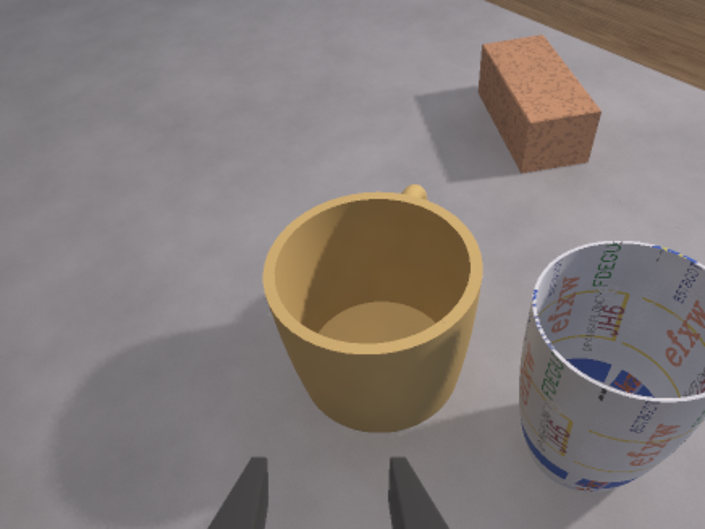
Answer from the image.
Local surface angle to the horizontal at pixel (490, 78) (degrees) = 89
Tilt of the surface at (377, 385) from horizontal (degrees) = 87
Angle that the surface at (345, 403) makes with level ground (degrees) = 85
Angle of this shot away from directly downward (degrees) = 43
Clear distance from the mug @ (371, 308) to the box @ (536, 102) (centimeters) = 9
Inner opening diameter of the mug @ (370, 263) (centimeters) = 8
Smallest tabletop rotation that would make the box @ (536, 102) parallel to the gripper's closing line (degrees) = 83
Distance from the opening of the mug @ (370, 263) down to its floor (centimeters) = 7
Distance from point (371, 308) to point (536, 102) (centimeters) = 16
